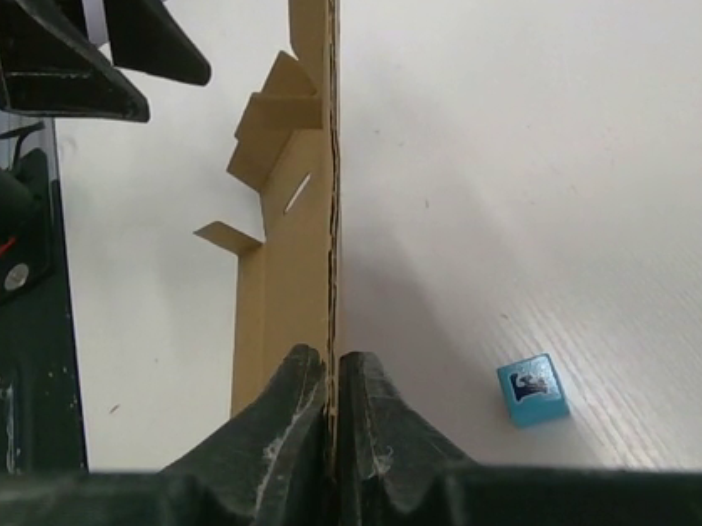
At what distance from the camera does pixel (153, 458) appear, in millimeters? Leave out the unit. 442
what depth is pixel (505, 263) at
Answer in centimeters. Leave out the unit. 40.5
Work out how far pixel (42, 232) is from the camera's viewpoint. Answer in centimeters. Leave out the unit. 63.0
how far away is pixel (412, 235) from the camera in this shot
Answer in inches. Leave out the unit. 17.6
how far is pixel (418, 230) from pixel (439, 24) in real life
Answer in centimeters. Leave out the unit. 20.7
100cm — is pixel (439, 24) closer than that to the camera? Yes
